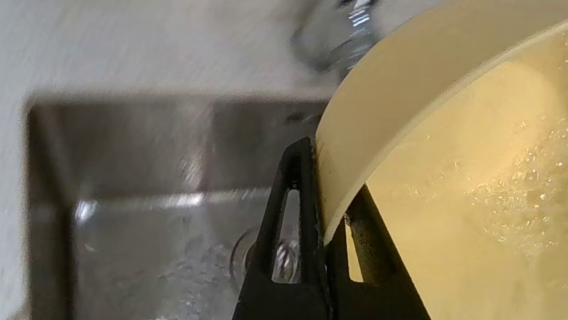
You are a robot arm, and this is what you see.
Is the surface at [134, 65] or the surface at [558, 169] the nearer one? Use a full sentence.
Of the surface at [558, 169] and the surface at [134, 65], the one nearer the lens is the surface at [558, 169].
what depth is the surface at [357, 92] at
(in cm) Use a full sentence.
In camera coordinates, the surface at [357, 92] has a depth of 11.1 centimeters.
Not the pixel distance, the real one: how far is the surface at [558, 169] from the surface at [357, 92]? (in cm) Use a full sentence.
The distance from the surface at [558, 169] to the surface at [357, 92] is 9.5 centimeters.
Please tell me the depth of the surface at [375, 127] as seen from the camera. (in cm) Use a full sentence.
The z-distance from the camera to the surface at [375, 127] is 9.2 centimeters.
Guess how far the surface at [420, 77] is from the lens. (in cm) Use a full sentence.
The range from the camera to the surface at [420, 77] is 9.1 centimeters.
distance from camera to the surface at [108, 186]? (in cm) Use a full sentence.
The distance between the lens and the surface at [108, 186] is 47.8 centimeters.
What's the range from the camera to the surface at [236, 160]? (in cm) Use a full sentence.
Seen from the camera, the surface at [236, 160] lies at a depth of 46.8 centimeters.
